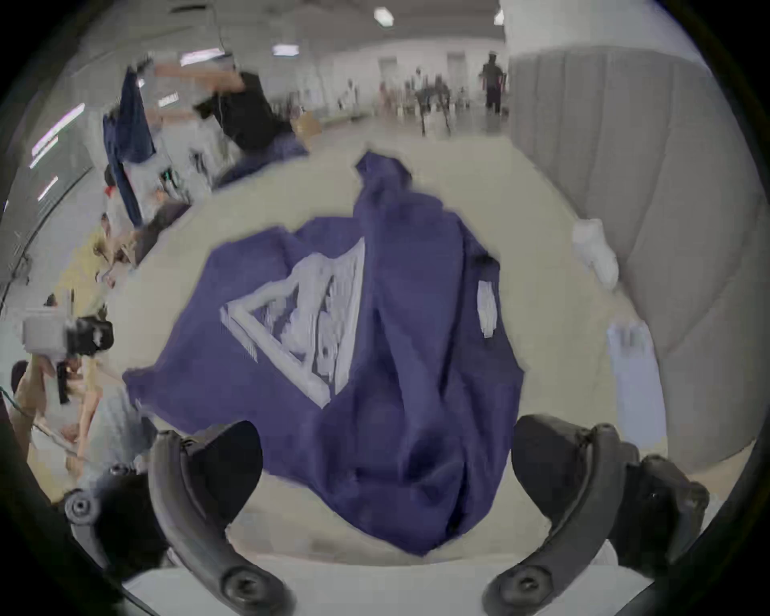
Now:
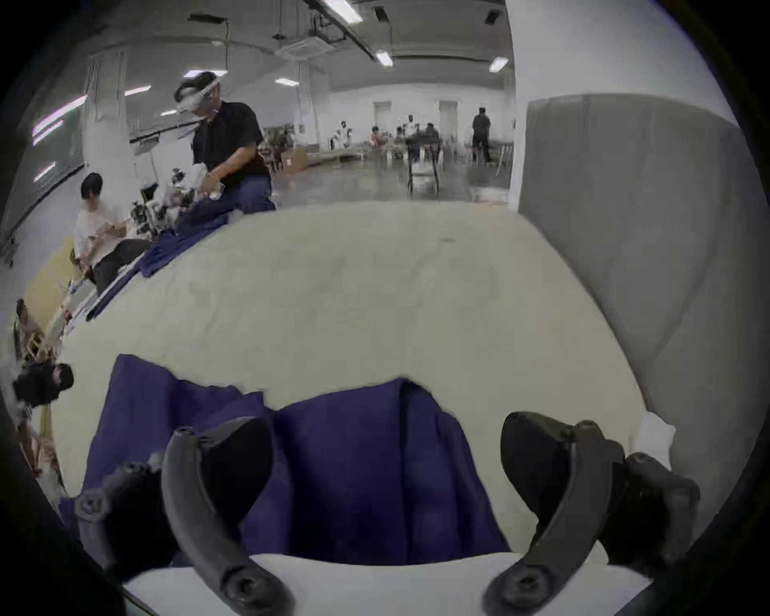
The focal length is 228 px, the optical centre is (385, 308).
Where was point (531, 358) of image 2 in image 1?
[500, 201]
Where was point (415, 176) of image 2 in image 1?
[428, 128]
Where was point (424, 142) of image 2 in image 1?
[433, 94]
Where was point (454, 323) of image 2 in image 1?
[454, 189]
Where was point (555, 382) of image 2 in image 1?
[515, 210]
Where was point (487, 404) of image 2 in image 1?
[473, 214]
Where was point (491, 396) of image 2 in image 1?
[475, 212]
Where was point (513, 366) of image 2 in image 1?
[488, 203]
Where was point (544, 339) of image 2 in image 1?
[510, 196]
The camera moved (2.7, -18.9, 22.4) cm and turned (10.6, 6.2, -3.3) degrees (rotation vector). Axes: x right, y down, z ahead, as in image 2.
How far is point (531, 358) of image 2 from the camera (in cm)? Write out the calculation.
Same point in image 1: (500, 201)
Lens distortion: too large to triangulate
Depth by eye ≈ 23.4 cm
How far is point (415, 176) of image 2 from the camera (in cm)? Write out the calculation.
Same point in image 1: (428, 128)
Lens distortion: too large to triangulate
Depth by eye ≈ 243.3 cm
